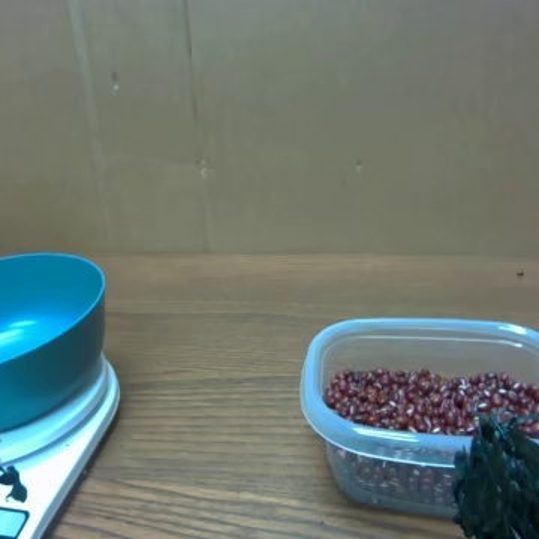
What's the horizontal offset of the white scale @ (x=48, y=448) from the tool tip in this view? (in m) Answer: Close to 0.123 m to the left.
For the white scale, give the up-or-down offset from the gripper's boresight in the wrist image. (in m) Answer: 0.168 m down.
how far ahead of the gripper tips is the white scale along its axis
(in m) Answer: 0.166 m along the approach axis.
